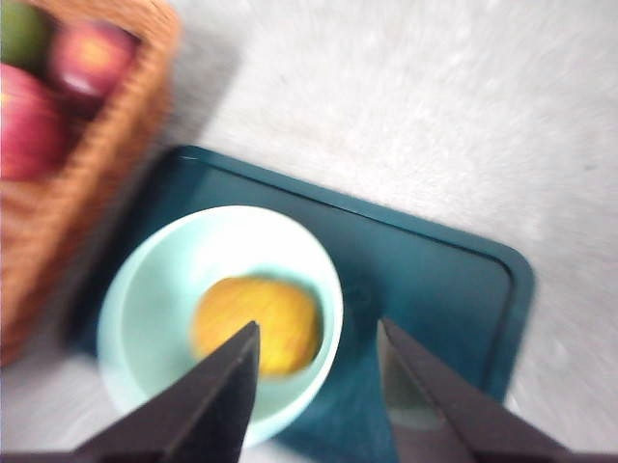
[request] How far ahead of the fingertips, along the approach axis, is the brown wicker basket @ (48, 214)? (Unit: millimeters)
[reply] 137 millimeters
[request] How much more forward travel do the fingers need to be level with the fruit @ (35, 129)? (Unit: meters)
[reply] 0.174 meters
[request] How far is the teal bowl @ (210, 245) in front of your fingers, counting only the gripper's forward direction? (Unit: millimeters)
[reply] 140 millimeters
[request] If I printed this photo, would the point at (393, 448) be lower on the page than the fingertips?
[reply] Yes
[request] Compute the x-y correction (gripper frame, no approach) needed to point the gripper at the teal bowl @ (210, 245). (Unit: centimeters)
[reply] Left 6.5 centimeters, down 3.3 centimeters
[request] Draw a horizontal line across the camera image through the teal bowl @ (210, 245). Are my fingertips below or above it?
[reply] Below
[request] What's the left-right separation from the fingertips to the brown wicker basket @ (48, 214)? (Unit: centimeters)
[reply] Left 15.7 centimeters
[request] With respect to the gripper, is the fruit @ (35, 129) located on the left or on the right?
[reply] Left
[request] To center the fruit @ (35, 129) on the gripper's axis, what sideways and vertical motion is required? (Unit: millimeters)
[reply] Left 177 millimeters, up 32 millimeters
